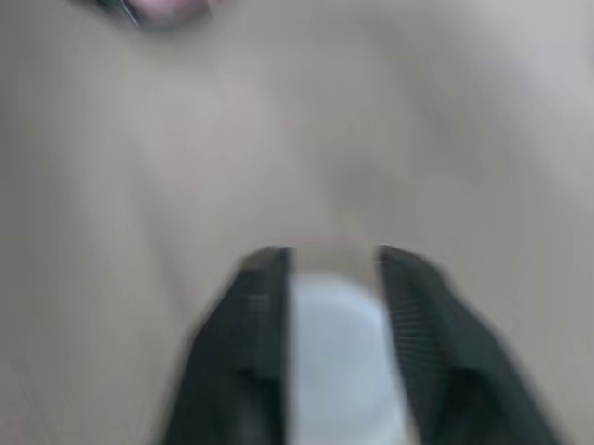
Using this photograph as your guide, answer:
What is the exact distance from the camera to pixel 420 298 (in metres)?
0.07

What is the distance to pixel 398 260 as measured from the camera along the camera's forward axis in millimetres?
84

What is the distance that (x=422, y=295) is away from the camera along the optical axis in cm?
7.1

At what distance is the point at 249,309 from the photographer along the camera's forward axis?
0.222 feet

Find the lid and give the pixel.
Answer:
[334,362]

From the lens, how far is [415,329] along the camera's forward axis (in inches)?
2.76
